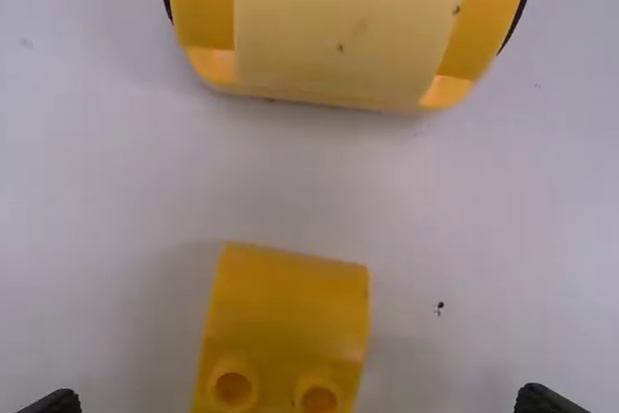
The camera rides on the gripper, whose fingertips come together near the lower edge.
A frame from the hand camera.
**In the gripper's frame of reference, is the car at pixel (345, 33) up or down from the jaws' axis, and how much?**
Up 7.2 cm.

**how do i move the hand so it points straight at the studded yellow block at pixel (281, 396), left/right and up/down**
Left 0.3 cm, then up 1.0 cm.

